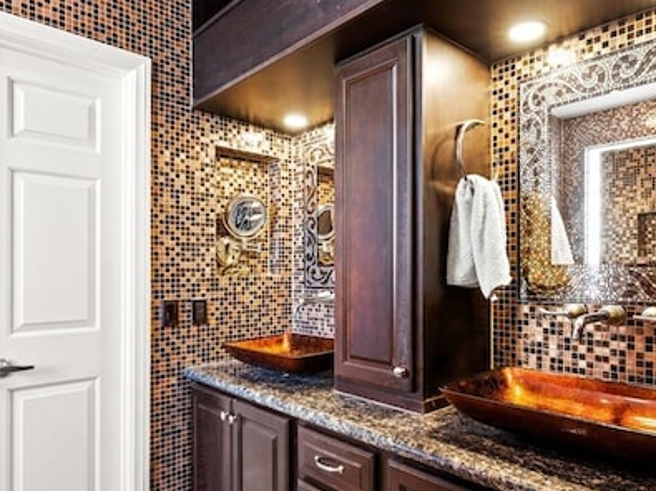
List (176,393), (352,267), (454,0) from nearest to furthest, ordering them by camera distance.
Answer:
(454,0) < (352,267) < (176,393)

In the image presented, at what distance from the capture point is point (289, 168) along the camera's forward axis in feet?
9.10

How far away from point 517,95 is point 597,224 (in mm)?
564

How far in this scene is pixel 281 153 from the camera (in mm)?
2762

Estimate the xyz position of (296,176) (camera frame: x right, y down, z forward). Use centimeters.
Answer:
(-16, -38, 275)

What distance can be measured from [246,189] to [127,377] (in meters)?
1.10

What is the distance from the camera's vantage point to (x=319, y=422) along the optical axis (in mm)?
1517

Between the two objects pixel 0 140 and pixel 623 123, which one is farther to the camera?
pixel 0 140

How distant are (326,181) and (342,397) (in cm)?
122

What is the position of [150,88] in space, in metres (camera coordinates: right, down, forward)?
(-0.77, -0.69, 2.28)

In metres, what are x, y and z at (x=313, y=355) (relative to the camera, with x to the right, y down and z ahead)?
(-0.05, 0.45, 1.93)

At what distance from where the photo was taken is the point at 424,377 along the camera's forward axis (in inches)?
58.4

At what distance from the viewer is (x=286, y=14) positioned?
1850 mm

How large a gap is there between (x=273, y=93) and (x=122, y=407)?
60.3 inches

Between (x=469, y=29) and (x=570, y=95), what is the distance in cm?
40

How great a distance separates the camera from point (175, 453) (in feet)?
7.31

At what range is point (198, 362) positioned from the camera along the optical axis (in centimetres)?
235

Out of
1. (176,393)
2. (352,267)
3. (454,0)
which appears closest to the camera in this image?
(454,0)

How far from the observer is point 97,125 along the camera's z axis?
7.16ft

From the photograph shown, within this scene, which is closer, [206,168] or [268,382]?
[268,382]

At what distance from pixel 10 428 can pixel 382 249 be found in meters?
1.59

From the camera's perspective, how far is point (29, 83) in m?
2.05

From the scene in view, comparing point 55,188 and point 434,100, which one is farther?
point 55,188
